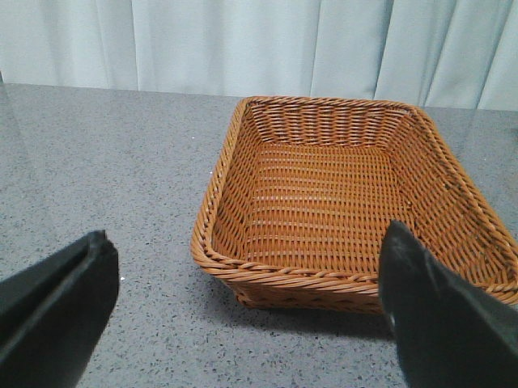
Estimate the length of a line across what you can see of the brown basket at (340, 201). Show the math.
True size ≈ 24.4 cm
Edges: (204, 199), (493, 211)
Size in pixels = √((493 - 204)² + (211 - 199)²) = 289 px
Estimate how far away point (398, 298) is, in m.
0.093
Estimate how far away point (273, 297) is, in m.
0.302
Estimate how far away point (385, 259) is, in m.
0.101
